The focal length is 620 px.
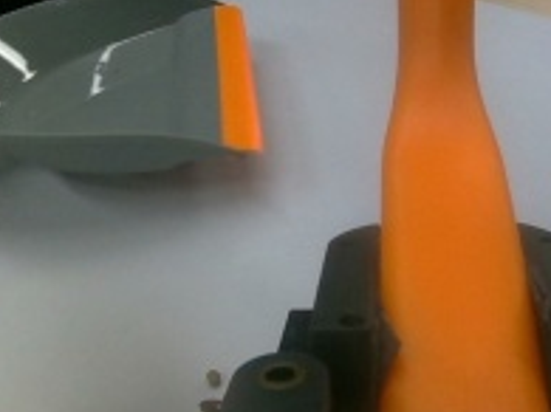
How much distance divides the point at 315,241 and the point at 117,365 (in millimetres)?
89

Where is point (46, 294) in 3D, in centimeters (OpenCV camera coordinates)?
(-9.1, 3.7, 26.9)

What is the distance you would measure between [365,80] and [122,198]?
0.510 ft

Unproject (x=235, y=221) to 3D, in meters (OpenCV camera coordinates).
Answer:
(-0.016, 0.007, 0.283)

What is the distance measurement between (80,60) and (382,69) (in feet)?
0.649

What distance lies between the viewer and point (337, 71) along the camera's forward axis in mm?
385

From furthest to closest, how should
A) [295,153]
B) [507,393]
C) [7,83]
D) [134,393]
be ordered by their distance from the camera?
[7,83], [295,153], [134,393], [507,393]

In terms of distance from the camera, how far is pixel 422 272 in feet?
0.289

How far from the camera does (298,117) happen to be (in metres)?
0.349

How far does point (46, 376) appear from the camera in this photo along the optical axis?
233mm

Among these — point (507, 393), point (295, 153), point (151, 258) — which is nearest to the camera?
point (507, 393)

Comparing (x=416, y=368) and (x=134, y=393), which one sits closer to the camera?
(x=416, y=368)

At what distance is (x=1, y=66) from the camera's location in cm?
40.4

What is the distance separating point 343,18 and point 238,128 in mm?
194

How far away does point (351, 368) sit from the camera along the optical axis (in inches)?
3.00

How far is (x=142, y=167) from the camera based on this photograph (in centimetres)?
30.8

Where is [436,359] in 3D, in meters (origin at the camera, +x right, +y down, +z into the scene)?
(0.021, 0.020, 0.078)

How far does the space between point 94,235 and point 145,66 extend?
158 mm

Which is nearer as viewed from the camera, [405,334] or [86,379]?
[405,334]

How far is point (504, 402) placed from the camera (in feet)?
0.236

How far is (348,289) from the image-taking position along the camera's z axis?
8.7 centimetres

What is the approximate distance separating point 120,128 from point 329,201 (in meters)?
0.142

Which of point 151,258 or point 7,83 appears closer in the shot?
point 151,258
